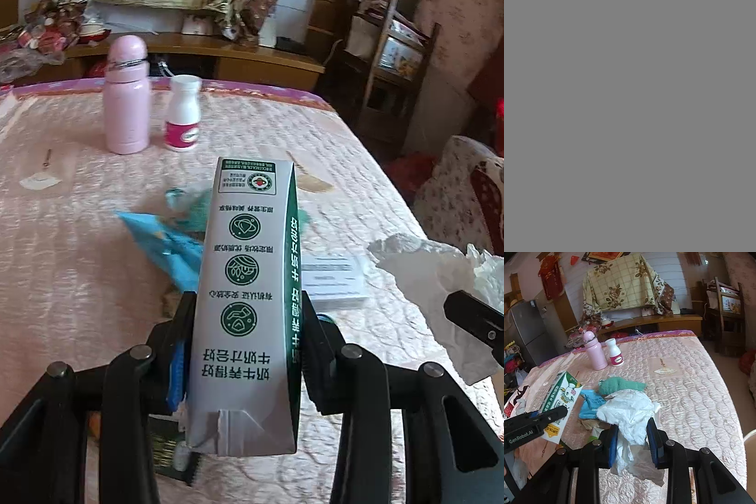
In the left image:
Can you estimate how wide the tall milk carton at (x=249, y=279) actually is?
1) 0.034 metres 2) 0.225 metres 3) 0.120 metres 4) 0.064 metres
1
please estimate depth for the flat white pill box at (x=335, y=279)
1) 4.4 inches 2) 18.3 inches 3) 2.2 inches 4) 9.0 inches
4
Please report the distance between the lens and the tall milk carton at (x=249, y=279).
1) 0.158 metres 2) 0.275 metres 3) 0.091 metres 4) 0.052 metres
3
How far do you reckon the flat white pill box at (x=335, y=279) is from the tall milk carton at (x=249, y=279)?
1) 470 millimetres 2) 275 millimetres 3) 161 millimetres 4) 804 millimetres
3
